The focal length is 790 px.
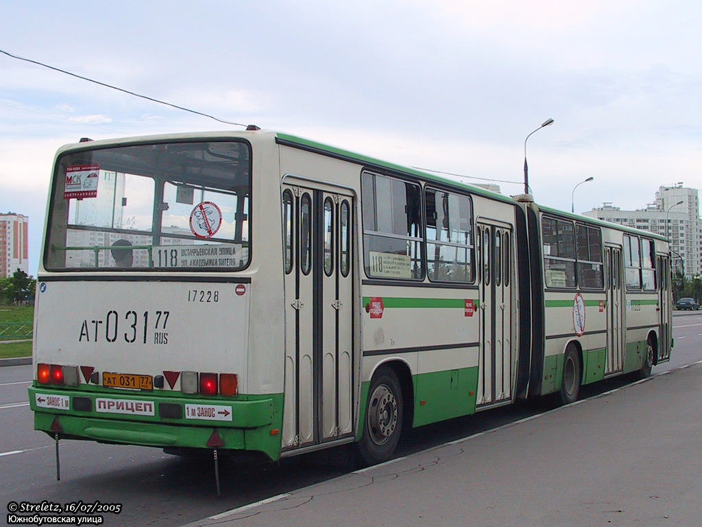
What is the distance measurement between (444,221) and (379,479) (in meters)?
3.59

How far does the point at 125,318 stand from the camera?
22.8ft

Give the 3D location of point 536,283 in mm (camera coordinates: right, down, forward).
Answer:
(2853, 311, 12141)

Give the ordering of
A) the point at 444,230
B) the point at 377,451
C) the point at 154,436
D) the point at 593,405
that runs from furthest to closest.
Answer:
the point at 593,405, the point at 444,230, the point at 377,451, the point at 154,436

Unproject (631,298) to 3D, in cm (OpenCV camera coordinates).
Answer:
(583, 73, 1638)

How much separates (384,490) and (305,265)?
6.92 ft

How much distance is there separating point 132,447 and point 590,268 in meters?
8.78

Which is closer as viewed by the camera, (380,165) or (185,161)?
(185,161)

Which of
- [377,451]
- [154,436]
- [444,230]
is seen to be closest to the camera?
[154,436]

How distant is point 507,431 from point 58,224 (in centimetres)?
621

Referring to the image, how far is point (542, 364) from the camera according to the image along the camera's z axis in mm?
12117

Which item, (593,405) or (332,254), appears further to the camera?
(593,405)

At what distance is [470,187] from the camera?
10.6m

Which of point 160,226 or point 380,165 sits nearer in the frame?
point 160,226

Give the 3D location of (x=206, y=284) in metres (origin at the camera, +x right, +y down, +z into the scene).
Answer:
(-1.22, 0.18, 6.65)

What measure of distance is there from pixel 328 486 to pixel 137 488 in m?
1.82

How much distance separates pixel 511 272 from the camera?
1161 cm

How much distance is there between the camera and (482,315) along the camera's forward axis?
418 inches

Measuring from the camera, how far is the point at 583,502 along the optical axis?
642cm

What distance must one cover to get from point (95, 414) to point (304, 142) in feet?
9.99

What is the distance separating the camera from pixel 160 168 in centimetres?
717

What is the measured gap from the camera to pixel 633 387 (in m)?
15.8

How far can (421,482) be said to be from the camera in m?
7.23
